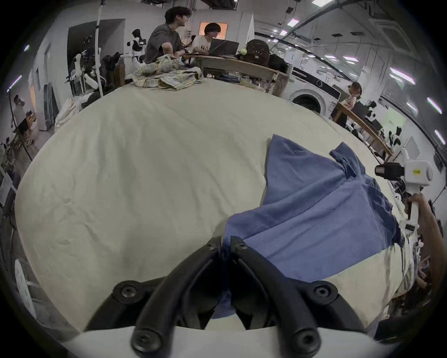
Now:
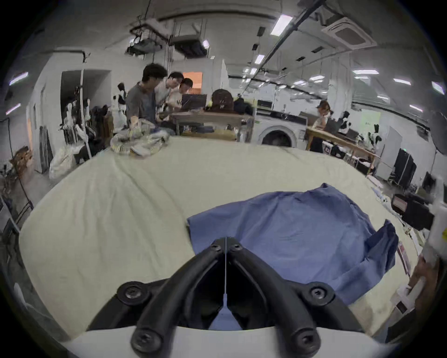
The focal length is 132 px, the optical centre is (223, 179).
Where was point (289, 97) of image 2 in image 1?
[315, 68]
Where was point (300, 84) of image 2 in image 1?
[330, 59]
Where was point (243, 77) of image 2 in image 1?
[270, 37]
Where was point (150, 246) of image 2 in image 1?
[211, 181]
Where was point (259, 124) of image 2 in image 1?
[292, 83]
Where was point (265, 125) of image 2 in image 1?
[297, 86]
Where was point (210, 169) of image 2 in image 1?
[257, 110]
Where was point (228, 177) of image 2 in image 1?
[278, 122]
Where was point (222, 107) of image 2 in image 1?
[257, 57]
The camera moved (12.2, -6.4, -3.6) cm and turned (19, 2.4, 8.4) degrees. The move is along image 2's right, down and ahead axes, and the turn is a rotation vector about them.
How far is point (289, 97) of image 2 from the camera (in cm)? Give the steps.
Match in image 1: (315, 68)
Lens distortion: too large to triangulate
Estimated depth: about 621.8 cm
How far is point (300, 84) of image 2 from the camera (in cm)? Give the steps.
Match in image 1: (330, 59)
Lens distortion: too large to triangulate
Estimated depth: about 574.6 cm
